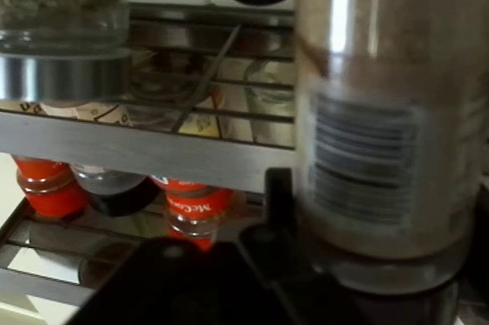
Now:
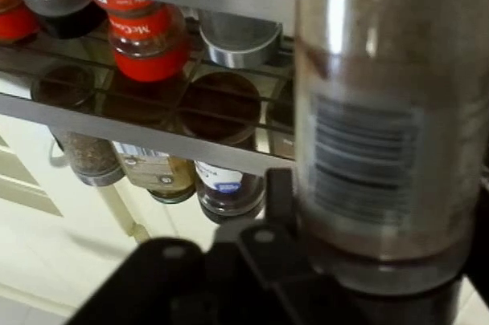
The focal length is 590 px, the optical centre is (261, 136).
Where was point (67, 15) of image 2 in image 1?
[121, 193]
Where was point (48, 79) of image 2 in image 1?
[96, 259]
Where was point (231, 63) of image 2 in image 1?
hidden
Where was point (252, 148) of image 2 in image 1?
out of view
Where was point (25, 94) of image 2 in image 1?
[72, 276]
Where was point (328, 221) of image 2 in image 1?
moved
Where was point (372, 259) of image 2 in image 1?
moved
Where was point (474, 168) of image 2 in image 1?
on the gripper
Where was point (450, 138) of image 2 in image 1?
on the gripper
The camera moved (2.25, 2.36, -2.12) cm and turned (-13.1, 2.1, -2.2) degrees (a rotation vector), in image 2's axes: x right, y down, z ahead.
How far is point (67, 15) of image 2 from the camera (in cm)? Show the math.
Same point in image 1: (121, 193)
Lens distortion: small
Without the rotation = (121, 193) rotated by (13.1, -2.1, 2.2) degrees = (98, 51)
Disparity in y = 51 - 15 = 36 px
Pixels from centre = 51 - 136 = -85 px
Depth = (focal length * move down - pixels from centre * move ahead) / disparity = (590 * 2.36 - (-85) * (-2.12)) / 36 = (1392.4 - 180.2) / 36 = 1212.2 / 36 = 33.7 cm
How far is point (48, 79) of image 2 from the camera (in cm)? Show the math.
Same point in image 1: (96, 259)
Lens distortion: small
Without the rotation = (96, 259) rotated by (13.1, -2.1, 2.2) degrees = (74, 116)
Disparity in y = 116 - 79 = 37 px
Pixels from centre = 116 - 136 = -20 px
Depth = (focal length * move down - pixels from centre * move ahead) / disparity = (590 * 2.36 - (-20) * (-2.12)) / 37 = (1392.4 - 42.4) / 37 = 1350 / 37 = 36.5 cm
